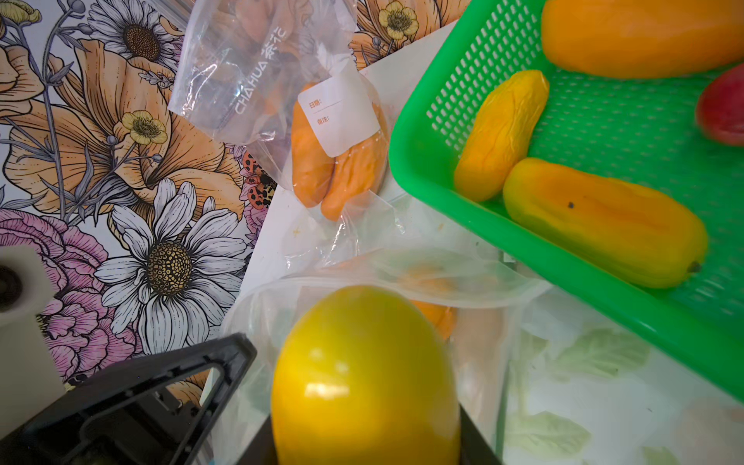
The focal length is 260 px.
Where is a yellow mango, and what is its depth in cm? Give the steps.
Position in the image: (497, 144)
Edge pixels: (474, 123), (529, 144)
Size in pixels = √((529 - 474)² + (144 - 123)²) = 59 px
Real size ≈ 5.2 cm
Distance = focal length · real size / size in pixels = 260 · 5.2 / 59 = 22.9 cm
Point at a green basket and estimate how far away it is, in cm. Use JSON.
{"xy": [613, 128], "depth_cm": 21.4}
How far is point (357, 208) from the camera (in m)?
0.356
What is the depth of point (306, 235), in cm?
46.7
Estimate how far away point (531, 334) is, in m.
0.212
